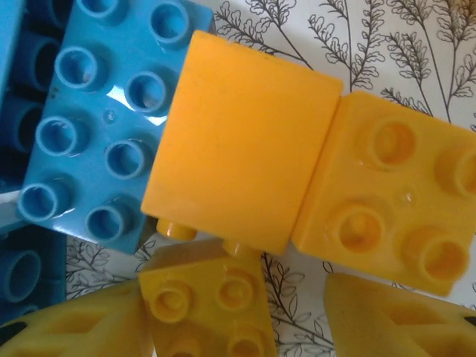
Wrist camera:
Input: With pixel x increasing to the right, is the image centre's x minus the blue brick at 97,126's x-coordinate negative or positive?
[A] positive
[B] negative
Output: [A] positive
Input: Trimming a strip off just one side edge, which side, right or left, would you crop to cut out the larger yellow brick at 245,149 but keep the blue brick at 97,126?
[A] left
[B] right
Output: [B] right
